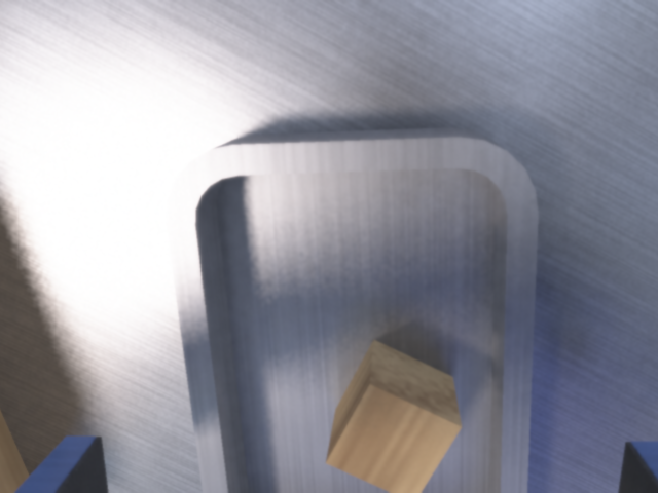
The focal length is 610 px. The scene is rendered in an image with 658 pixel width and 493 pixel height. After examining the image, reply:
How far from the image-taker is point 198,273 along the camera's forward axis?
0.120 metres

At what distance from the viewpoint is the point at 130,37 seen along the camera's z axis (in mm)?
126

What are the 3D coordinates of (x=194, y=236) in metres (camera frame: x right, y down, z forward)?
(-0.025, -0.002, 0.118)

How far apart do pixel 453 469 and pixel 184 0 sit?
11.9 centimetres

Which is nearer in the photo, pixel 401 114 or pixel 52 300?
pixel 401 114

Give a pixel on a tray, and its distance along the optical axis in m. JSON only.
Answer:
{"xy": [346, 286], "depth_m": 0.133}

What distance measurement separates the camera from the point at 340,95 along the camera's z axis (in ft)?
0.408

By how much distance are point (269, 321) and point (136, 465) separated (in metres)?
0.055

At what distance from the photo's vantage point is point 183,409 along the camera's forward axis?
0.491 ft

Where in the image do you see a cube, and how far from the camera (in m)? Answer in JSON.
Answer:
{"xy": [394, 421], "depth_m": 0.118}

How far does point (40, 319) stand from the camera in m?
0.147

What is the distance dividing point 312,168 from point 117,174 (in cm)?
4.8

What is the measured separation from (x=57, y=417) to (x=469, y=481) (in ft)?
0.334

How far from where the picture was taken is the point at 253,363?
141 millimetres

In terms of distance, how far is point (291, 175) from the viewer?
0.127 metres

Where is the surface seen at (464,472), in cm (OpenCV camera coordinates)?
(3.2, 5.4, 14.3)

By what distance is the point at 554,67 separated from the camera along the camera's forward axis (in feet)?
0.388
